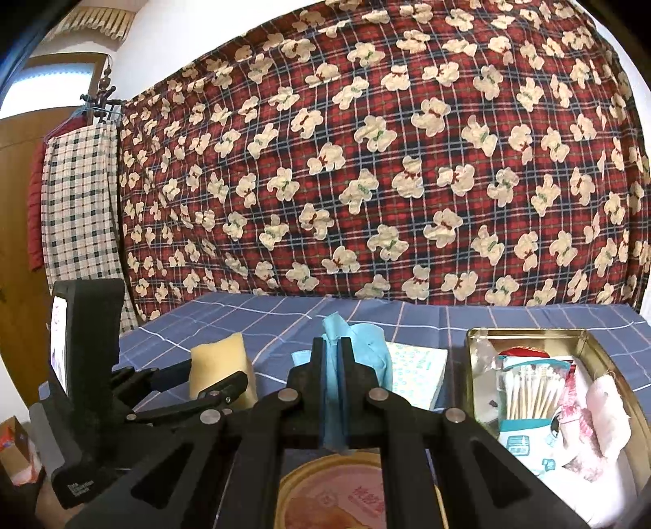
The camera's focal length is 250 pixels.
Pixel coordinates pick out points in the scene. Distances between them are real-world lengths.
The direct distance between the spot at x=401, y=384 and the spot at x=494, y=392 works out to 3.2 inches.
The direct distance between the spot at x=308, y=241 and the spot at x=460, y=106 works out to 16.0 inches.
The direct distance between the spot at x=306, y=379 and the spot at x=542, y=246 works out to 20.4 inches.
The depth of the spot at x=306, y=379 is 3.4 inches.
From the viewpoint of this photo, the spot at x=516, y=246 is 15.0 inches away.
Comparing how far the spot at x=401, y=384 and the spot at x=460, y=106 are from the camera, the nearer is the spot at x=401, y=384.
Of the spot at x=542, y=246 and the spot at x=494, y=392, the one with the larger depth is the spot at x=542, y=246.
